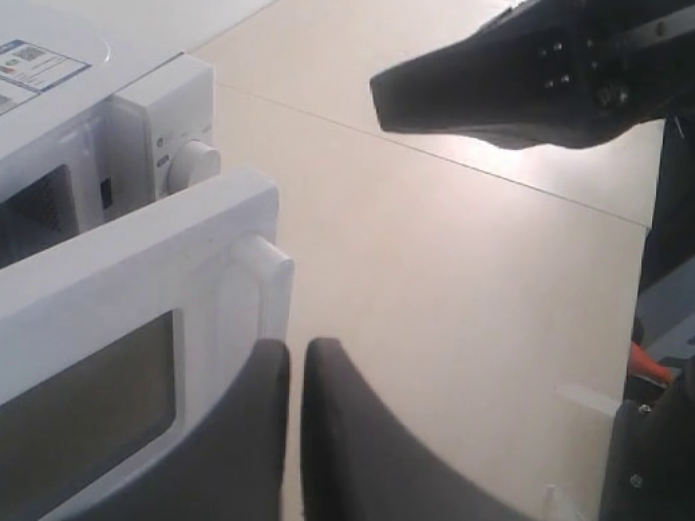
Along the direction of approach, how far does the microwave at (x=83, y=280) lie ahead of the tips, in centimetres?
17.0 centimetres in the pointing direction.
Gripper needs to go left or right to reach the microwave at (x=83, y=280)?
From what I can see, left.
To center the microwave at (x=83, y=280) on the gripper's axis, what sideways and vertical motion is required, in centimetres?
Go 10.1 centimetres left and 5.2 centimetres down.
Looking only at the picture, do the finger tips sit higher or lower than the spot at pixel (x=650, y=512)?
The finger tips are higher in the picture.
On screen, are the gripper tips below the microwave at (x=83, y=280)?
Yes.
